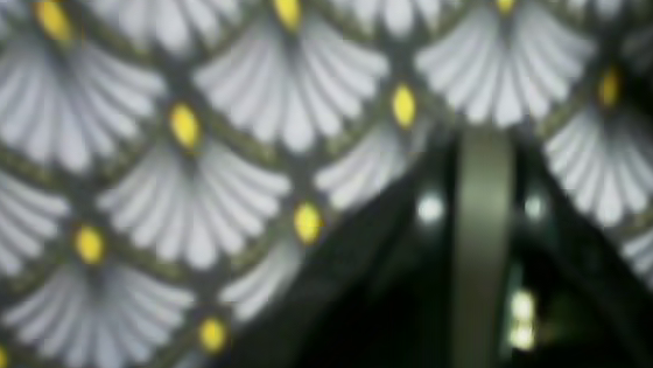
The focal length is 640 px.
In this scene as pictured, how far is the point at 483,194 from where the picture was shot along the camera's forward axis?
0.313ft

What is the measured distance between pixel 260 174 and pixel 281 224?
0.012m

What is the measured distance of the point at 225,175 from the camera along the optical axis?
148mm

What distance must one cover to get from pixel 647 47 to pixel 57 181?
133 millimetres

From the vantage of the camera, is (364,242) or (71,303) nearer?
(364,242)

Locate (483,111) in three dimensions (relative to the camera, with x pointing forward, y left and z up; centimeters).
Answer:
(13.7, -3.5, 1.6)

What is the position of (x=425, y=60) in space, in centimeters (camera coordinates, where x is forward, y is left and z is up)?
(13.8, -2.2, 2.7)

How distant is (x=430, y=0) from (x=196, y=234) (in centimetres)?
7.3

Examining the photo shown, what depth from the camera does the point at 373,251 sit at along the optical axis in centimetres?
8.6

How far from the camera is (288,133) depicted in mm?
145

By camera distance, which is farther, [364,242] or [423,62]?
[423,62]

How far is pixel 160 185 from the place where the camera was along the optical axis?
151mm

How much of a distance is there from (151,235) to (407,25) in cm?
7.4

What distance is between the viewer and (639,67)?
131 millimetres

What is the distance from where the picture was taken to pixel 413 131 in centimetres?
14.0

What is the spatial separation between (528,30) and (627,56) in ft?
0.076

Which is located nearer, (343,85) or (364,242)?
(364,242)

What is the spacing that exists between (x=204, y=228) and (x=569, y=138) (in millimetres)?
85

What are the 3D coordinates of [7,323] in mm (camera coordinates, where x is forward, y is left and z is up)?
(161, 70, -32)

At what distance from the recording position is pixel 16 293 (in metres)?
0.159

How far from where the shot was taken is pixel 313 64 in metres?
0.142
